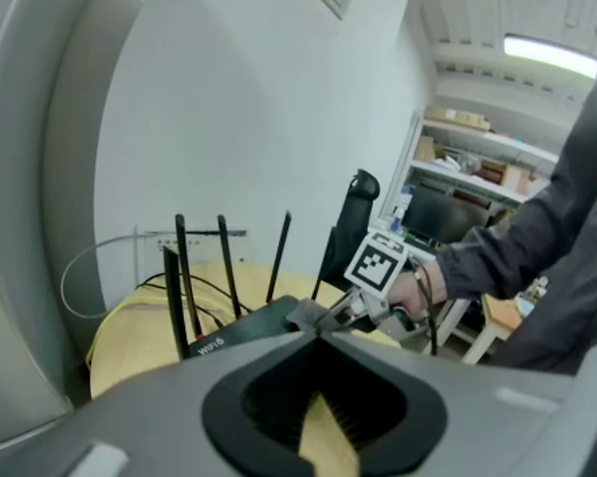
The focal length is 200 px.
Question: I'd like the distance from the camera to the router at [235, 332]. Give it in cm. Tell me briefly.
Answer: The router at [235, 332] appears at a camera distance of 29.5 cm.

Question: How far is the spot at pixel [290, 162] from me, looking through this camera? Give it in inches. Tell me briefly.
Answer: The spot at pixel [290, 162] sits 24.8 in from the camera.

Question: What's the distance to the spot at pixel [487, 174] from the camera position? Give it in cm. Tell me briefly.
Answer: The distance between the lens and the spot at pixel [487, 174] is 157.5 cm.

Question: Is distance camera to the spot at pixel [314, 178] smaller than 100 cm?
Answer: yes

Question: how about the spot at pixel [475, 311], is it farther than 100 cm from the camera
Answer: yes

